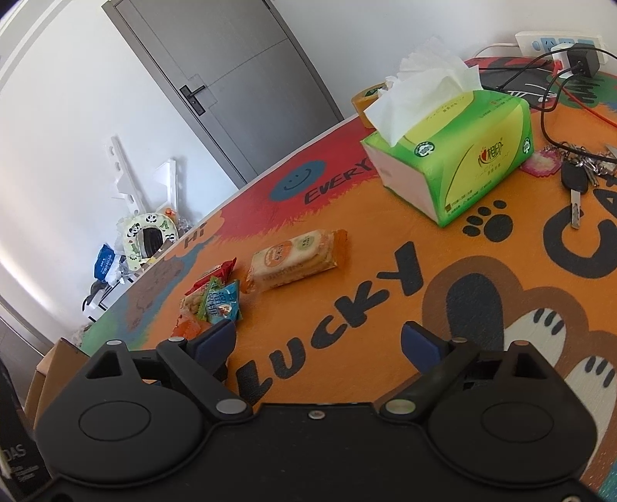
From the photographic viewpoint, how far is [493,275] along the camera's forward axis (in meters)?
0.16

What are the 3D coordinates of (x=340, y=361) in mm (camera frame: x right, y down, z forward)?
(15, 69, 176)

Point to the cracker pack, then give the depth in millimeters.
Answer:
(294, 258), 237 millimeters

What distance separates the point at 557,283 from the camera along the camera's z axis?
0.415 ft

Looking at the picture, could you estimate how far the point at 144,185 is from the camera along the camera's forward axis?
1.62m

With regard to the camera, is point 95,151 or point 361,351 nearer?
point 361,351

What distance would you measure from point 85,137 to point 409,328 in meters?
2.11

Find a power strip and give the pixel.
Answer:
(558,42)

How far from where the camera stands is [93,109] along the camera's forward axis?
48.78 inches

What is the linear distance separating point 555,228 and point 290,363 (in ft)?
0.69

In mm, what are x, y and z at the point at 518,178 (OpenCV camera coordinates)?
(171, -64, 194)

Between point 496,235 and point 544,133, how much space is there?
0.15 meters

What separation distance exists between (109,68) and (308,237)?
1.95 metres

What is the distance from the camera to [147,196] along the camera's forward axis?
1.66m

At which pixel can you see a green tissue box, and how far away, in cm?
(458, 154), 17.0 cm

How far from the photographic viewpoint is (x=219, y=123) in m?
1.60

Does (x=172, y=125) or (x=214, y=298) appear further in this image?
(x=172, y=125)

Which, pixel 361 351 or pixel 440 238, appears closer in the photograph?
pixel 361 351

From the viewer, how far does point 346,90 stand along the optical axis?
4.680ft

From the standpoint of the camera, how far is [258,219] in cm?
38.2
